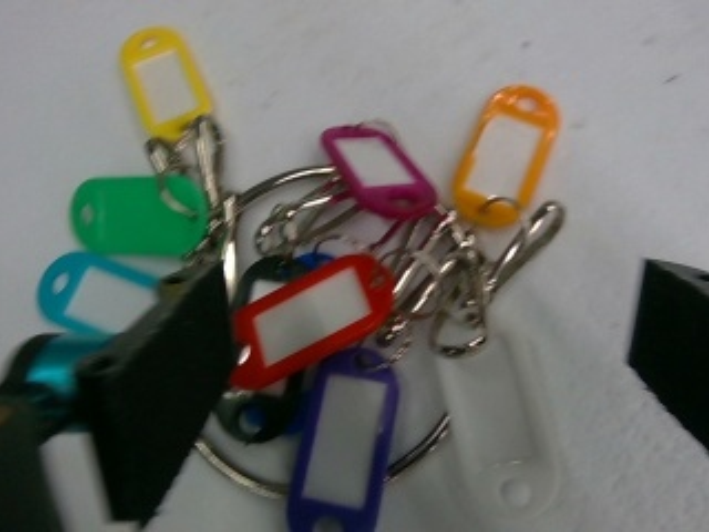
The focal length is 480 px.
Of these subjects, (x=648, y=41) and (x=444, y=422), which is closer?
(x=444, y=422)

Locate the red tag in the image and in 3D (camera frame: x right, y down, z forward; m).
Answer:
(313, 318), at (-0.010, 0.013, 0.117)

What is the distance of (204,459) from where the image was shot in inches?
4.92

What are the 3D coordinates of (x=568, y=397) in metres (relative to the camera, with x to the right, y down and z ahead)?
(0.053, 0.033, 0.117)

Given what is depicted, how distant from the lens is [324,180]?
5.58 inches

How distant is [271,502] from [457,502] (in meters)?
0.046

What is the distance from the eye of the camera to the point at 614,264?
0.125 m

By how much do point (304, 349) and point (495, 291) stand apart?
52 mm

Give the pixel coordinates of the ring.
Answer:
[304, 176]

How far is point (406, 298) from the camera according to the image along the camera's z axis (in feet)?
0.398

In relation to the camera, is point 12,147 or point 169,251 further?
point 12,147

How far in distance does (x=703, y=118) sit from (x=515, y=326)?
8.4cm

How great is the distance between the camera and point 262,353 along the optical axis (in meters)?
0.118

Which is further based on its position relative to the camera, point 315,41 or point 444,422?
point 315,41

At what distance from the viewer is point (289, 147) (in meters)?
0.147

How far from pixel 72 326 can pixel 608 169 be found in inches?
6.23

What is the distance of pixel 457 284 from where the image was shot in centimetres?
12.4

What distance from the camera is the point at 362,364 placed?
0.120 meters

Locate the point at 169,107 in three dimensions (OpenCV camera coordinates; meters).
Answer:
(-0.058, -0.050, 0.155)
